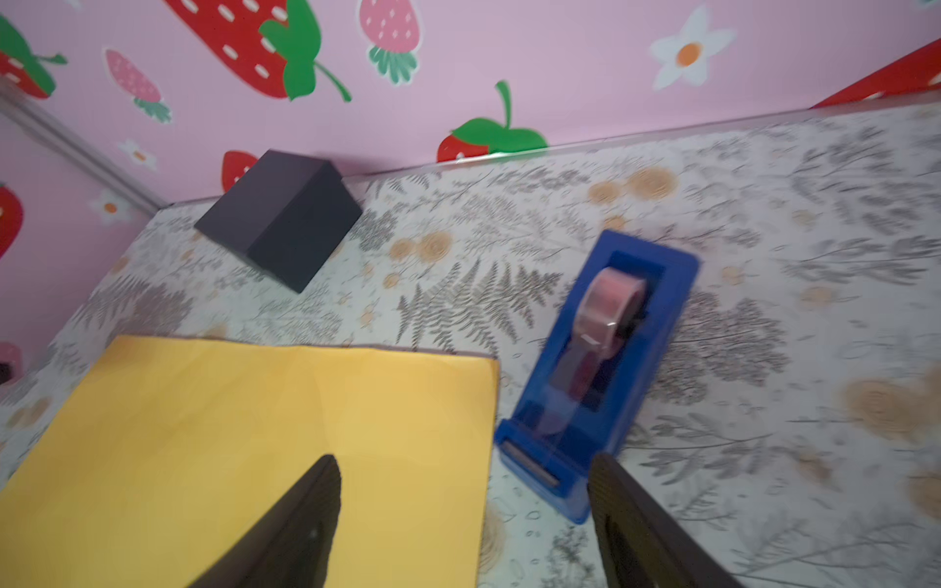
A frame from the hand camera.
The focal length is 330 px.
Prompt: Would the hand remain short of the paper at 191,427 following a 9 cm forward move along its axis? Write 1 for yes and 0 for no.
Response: 1

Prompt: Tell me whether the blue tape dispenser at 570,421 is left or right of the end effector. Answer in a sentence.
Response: For alignment with the blue tape dispenser at 570,421, the direction of travel is right.

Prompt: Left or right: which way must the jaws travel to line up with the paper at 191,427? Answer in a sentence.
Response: To line up with the paper at 191,427, the gripper must shift left.

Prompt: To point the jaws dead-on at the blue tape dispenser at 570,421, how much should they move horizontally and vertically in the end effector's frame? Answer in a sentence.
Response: The in-plane displacement from the gripper axis to the blue tape dispenser at 570,421 amounts to 5.6 cm right and 5.3 cm down.

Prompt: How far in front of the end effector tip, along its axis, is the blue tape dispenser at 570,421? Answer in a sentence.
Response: Measured along the approach axis, the fingertips are short of the blue tape dispenser at 570,421 by 6.9 cm.

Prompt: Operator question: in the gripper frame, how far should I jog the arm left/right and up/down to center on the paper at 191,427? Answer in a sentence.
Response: In the gripper's frame, pointing the fingers straight at the paper at 191,427 calls for a shift of 28.2 cm left and 18.2 cm down.

